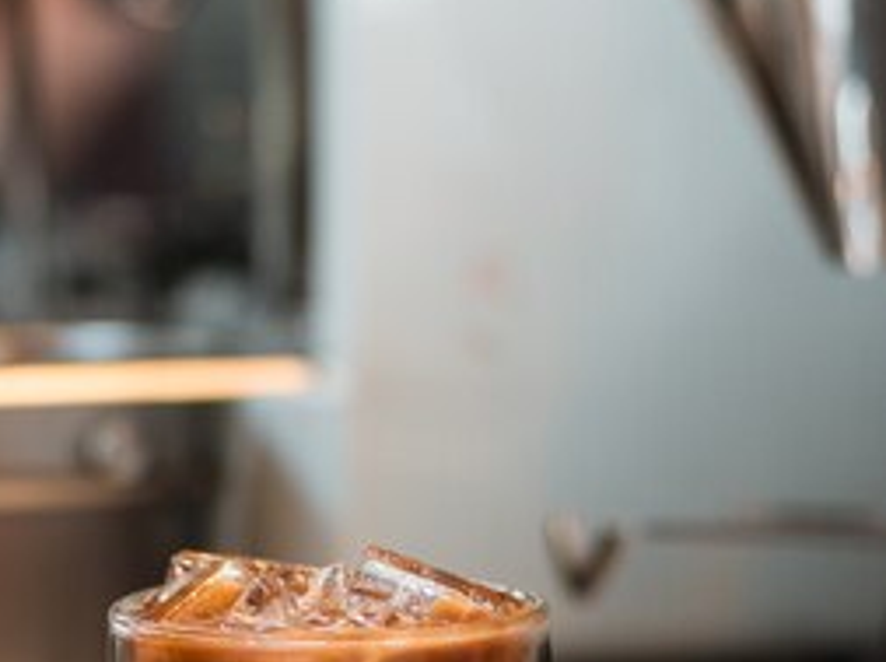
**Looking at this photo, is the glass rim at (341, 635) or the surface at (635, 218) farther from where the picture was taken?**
the surface at (635, 218)

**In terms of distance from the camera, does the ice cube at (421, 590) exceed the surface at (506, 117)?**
no

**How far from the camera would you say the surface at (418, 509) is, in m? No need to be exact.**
1.32 m

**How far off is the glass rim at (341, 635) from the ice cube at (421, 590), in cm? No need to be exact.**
3 cm

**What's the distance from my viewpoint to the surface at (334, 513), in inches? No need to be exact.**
52 in

